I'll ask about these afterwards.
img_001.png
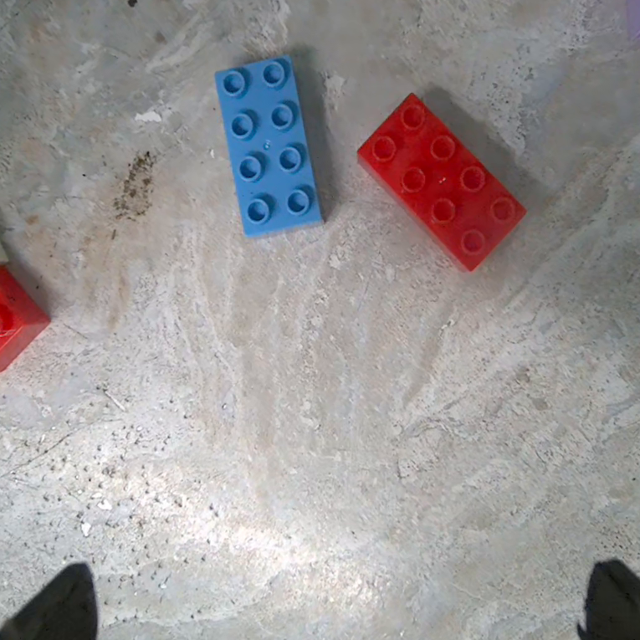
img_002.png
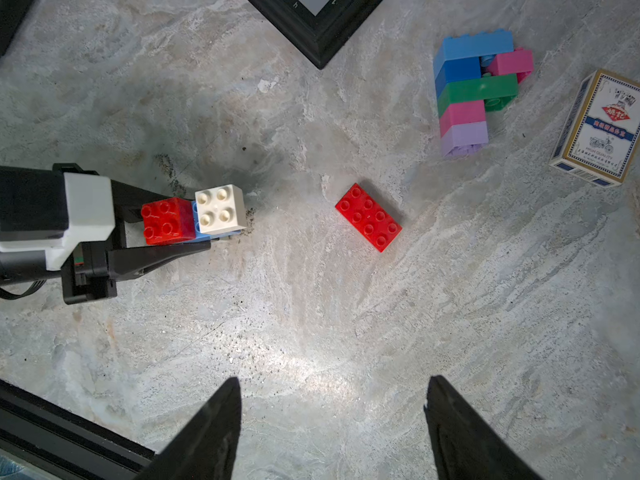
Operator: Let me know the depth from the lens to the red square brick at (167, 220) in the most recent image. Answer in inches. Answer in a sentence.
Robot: The camera is separated from the red square brick at (167, 220) in the most recent image by 8.8 inches.
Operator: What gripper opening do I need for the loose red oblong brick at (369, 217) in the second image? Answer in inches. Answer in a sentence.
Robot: From the image, the width of the loose red oblong brick at (369, 217) in the second image is estimated at 1.2 inches.
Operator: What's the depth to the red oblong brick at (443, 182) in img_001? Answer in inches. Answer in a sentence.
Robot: Relative to the camera, the red oblong brick at (443, 182) in img_001 sits at a depth of 8.6 inches.
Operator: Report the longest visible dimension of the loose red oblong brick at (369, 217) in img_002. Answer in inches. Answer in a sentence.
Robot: Measured along its longest side, the loose red oblong brick at (369, 217) in img_002 is about 2.5 inches.
